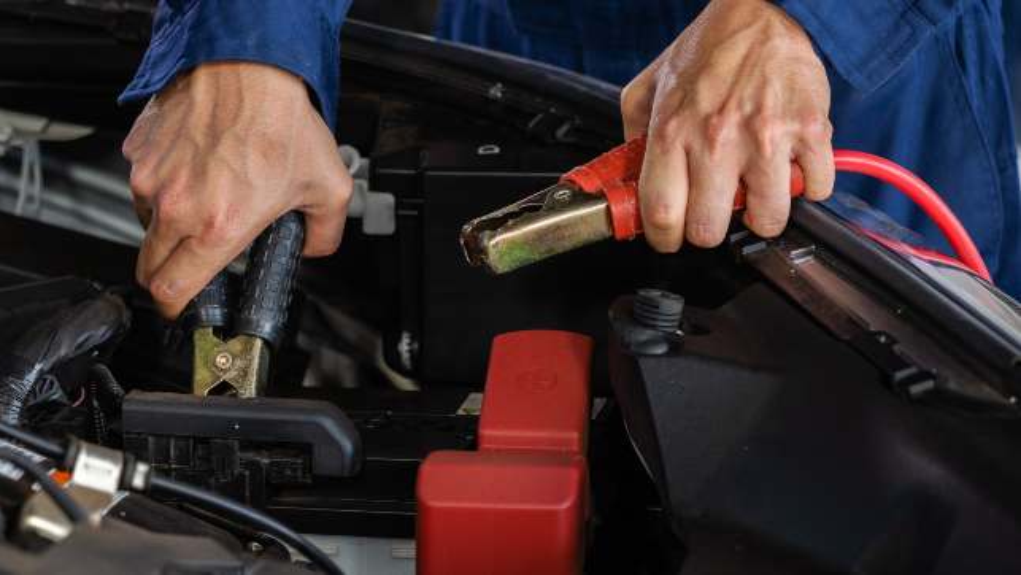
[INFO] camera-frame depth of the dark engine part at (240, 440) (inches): 44.6
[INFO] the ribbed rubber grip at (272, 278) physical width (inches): 1.1
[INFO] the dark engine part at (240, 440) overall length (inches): 5.1
